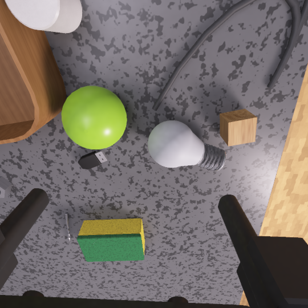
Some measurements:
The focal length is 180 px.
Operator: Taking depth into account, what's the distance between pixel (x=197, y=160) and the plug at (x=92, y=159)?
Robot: 119 millimetres.
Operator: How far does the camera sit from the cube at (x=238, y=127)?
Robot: 176 millimetres.
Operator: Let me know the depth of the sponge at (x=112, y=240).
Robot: 253 millimetres.
